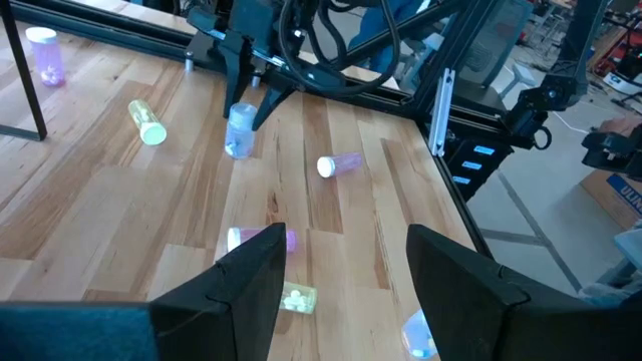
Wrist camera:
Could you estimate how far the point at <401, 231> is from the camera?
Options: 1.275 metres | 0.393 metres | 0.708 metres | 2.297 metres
0.393 metres
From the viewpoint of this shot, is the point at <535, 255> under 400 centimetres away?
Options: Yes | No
Yes
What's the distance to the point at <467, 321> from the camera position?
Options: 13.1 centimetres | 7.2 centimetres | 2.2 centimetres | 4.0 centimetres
7.2 centimetres
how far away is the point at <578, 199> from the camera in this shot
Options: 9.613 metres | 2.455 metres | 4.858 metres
2.455 metres
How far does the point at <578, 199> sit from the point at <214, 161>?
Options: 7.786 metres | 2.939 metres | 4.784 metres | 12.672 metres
2.939 metres
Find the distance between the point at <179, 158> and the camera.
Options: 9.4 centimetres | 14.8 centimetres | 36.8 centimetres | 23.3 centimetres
36.8 centimetres
